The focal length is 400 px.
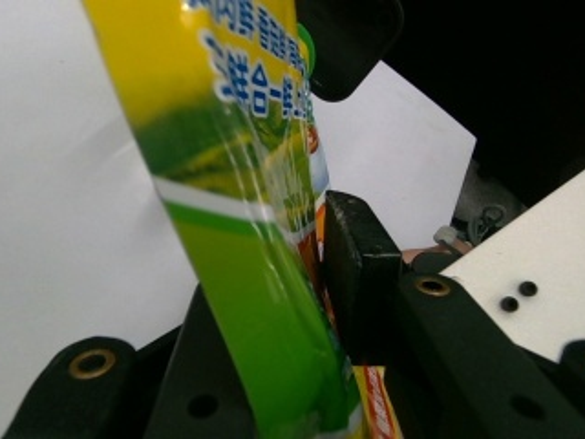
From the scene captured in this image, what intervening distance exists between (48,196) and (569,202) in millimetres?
267

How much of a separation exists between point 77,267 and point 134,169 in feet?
0.268

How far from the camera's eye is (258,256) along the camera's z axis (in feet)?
0.168

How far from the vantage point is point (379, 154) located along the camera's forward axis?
0.408 metres

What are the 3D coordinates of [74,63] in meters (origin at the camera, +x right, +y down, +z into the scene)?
(-0.168, -0.121, 0.293)

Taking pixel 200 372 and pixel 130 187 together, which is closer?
pixel 200 372

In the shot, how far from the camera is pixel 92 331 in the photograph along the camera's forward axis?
224 mm

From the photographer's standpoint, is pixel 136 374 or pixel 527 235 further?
pixel 527 235

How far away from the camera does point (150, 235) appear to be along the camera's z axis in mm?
264

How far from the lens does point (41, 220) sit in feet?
0.773

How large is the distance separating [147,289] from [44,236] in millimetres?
70

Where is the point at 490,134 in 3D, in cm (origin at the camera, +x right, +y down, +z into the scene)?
(63.9, -27.5, 132.4)

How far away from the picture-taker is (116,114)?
0.291 m

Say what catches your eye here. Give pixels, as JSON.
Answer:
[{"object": "pouch", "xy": [244, 183]}]

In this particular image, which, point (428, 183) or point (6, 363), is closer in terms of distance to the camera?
point (6, 363)

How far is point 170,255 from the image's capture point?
265 mm

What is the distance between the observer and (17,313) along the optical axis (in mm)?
210

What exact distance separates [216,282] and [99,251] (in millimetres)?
225
